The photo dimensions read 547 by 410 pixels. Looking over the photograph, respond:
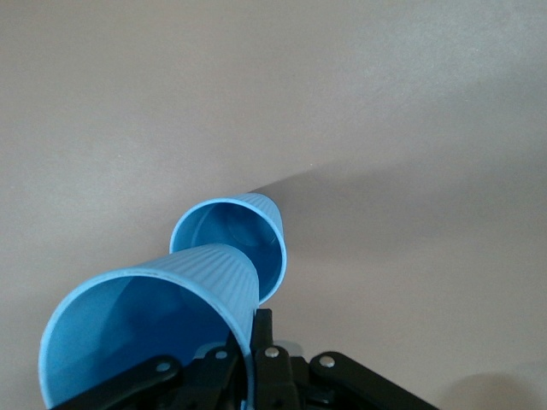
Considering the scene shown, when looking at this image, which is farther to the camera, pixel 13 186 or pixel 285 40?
pixel 13 186

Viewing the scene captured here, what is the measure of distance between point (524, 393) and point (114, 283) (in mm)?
407

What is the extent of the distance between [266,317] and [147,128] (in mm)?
243

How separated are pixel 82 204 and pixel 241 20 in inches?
9.56

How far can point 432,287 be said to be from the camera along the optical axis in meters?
0.323

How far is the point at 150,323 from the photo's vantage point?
0.614 feet

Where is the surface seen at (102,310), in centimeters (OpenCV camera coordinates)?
(-8.2, 4.9, 15.6)

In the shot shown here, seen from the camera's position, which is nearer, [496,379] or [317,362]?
[317,362]

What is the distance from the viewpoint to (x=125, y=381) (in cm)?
10.1

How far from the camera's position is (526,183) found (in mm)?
292

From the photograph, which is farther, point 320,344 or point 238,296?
point 320,344

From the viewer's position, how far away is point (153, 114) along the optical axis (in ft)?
1.034

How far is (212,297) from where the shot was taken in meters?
0.120

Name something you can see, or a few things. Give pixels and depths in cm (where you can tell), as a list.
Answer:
- upright cup [229, 240]
- tilted cup [155, 320]: 19.0 cm

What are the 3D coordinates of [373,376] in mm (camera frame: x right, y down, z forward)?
(31, 53, 102)

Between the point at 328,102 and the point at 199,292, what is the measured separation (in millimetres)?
228

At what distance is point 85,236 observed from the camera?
0.353 metres

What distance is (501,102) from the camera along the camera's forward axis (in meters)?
0.280
